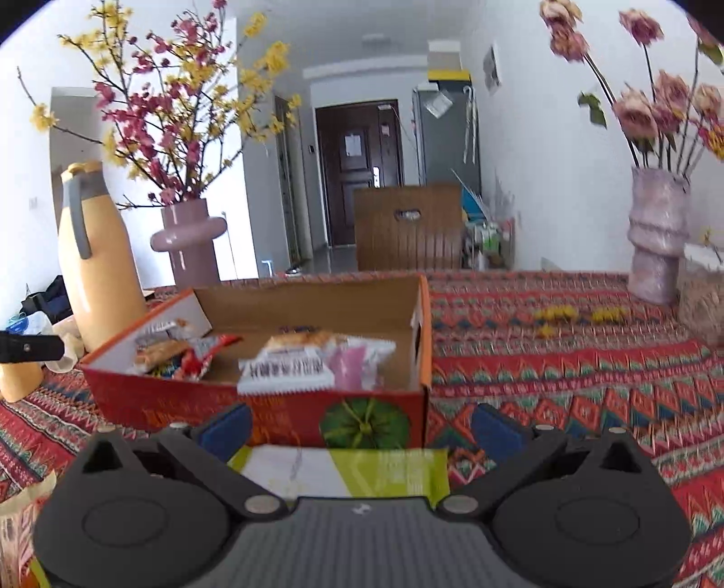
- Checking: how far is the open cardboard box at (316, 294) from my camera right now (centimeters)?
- Roughly 41.7 cm
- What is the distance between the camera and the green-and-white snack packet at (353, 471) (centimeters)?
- Roughly 19.5 cm
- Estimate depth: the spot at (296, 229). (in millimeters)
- Roughly 3748 mm
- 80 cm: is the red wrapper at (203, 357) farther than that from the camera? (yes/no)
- No
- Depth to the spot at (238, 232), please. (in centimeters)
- Roughly 273.5 cm
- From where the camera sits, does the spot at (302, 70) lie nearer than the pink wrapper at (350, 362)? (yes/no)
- No
